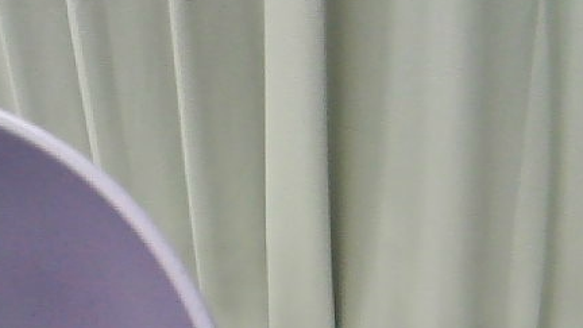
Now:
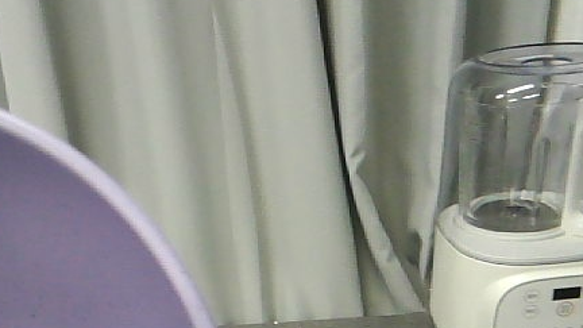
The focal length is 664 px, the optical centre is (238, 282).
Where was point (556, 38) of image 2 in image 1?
out of view
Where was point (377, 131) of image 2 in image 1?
out of view
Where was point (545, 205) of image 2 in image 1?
out of view
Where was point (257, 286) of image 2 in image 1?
out of view
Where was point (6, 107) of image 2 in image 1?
[261, 92]
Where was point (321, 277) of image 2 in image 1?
out of view
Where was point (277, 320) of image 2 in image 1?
out of view
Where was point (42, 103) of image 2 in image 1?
[303, 91]
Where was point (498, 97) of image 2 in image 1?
out of view
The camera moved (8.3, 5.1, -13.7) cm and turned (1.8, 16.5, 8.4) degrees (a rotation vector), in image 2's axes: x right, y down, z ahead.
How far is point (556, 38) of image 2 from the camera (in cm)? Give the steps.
Match in image 1: out of view, so can't triangulate
Estimated depth ≈ 86.1 cm
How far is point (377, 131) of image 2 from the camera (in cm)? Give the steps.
Match in image 1: out of view, so can't triangulate
Estimated depth ≈ 87.0 cm
